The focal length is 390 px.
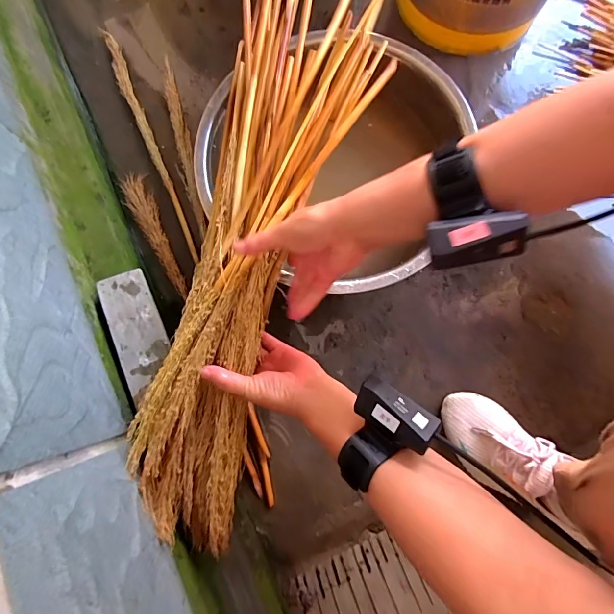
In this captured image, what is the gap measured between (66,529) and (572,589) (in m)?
0.34

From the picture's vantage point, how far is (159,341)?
50.2cm

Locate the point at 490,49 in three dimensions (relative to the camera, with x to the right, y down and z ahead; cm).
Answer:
(32.6, -45.9, 65.0)

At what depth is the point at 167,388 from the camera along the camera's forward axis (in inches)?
16.35

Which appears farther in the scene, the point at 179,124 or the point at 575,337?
the point at 179,124

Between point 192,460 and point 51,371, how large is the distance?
6.76 inches

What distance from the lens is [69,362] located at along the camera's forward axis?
394 millimetres

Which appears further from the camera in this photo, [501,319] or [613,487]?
[501,319]

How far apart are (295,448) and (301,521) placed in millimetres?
99

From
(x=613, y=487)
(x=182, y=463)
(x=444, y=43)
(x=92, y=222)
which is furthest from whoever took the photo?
(x=444, y=43)

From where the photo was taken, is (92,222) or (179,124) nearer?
(92,222)

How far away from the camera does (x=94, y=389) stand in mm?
420

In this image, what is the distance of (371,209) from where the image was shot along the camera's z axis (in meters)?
0.32

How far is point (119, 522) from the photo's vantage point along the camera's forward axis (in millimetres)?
370

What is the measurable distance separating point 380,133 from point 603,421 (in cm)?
54.0

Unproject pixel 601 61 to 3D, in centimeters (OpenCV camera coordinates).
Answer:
(51.4, -42.9, 63.2)

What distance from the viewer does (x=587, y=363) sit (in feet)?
1.93

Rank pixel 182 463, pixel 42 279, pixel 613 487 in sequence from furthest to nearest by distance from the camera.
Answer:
pixel 182 463, pixel 42 279, pixel 613 487

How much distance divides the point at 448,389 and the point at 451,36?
0.58 m

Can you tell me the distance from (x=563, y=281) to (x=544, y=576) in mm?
477

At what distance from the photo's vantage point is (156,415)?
1.379 feet

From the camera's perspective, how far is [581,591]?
23.0cm

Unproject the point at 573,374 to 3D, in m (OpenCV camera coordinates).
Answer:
(0.403, 0.099, 0.586)
